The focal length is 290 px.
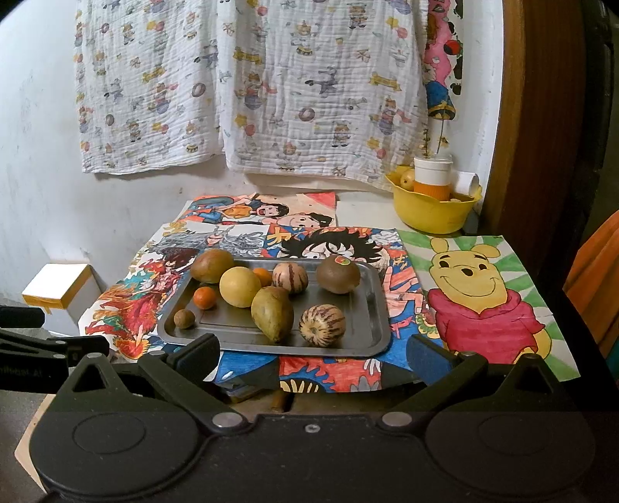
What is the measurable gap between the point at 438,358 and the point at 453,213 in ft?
1.630

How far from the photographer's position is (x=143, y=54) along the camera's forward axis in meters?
0.491

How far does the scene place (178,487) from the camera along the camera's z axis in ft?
0.111

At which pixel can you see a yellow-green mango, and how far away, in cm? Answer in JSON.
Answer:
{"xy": [272, 313], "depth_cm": 33.4}

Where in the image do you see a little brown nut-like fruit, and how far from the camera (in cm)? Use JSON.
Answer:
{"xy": [184, 318], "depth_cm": 35.4}

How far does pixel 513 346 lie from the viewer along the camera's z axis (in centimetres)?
32.6

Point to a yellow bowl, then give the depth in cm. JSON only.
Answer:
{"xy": [435, 213], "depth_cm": 52.2}

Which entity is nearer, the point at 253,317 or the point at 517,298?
the point at 253,317

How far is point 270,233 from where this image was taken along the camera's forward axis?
1.880ft

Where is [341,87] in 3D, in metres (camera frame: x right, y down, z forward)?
(0.061, -0.391, 0.544)

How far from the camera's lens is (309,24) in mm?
461

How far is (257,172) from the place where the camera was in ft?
2.087

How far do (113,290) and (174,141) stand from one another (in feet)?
1.382

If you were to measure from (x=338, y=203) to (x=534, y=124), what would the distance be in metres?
0.517

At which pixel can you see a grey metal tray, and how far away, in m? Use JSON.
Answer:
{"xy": [368, 310], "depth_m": 0.398}

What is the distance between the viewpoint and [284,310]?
0.340 m

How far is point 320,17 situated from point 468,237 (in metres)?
0.582

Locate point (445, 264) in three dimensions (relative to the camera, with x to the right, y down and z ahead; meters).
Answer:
(0.245, -0.005, 0.495)

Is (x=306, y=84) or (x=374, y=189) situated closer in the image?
(x=306, y=84)

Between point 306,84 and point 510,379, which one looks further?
point 306,84

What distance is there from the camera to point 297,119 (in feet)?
1.943
